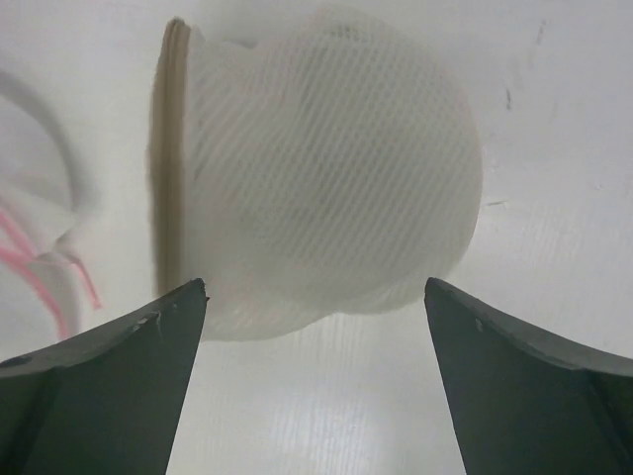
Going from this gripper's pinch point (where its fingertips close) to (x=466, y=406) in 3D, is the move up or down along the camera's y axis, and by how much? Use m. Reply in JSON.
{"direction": "down", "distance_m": 0.029}

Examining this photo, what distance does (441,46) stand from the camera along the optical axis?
9.81 inches

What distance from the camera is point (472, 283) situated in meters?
0.280

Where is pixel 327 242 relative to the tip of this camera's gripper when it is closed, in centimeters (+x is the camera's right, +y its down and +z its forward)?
(0.9, -1.7, 12.8)

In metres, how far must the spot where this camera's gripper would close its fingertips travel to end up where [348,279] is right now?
0.137

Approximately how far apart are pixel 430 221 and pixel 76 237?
28.1 cm

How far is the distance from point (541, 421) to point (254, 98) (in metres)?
0.238

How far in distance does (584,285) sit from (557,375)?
249mm

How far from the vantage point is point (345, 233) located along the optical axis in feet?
0.910

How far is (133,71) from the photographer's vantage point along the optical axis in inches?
11.00

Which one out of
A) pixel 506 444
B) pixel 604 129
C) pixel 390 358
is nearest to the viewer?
pixel 506 444

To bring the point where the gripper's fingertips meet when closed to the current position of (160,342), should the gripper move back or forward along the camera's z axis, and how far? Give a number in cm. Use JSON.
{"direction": "back", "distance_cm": 4.0}

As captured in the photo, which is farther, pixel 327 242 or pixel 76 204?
pixel 76 204

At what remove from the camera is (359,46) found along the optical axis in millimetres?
256

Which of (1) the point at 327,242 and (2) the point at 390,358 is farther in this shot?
(2) the point at 390,358

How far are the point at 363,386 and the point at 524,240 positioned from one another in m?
0.164

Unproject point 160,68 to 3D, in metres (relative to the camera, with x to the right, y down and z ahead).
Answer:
(-0.111, -0.123, 0.272)

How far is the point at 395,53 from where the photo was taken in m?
0.254

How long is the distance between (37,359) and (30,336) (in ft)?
1.071

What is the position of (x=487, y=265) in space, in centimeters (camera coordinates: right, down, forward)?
(12.2, 1.6, 27.6)

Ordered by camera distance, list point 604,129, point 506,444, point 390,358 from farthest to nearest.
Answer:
1. point 390,358
2. point 604,129
3. point 506,444

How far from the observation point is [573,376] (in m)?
0.063

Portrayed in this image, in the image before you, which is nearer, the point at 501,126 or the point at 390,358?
the point at 501,126

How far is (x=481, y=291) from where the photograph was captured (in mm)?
281

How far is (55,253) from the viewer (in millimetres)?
316

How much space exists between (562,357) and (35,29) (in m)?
0.375

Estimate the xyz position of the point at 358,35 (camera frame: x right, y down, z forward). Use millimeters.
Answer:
(27, -138, 254)
